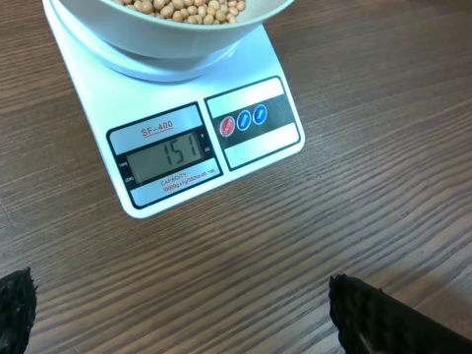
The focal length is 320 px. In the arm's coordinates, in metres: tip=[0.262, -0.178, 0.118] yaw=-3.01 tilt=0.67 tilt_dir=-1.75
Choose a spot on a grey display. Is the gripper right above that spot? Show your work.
Grey display: pixel (166, 154)
Where the gripper would land: (144, 259)
Offset right in the image ~ 0.010 m
Offset up in the image ~ 0.070 m
Image right, in the arm's axes = (cos(yaw), sin(yaw)) = (cos(-3.01), sin(-3.01)) = (-0.991, -0.131)
Image up, in the arm's axes = (-sin(yaw), cos(yaw)) = (0.131, -0.991)
Move = offset right * image right + offset up * image up = 0.010 * (-0.991, -0.131) + 0.070 * (0.131, -0.991) = (-0.001, -0.071) m
Target = tip + move = (0.262, -0.178) + (-0.001, -0.071) = (0.261, -0.249) m
Distance to move = sqrt((-0.001)**2 + (-0.071)**2) = 0.071 m
Lined up (within 0.02 m)? 0.071 >= 0.02, so no
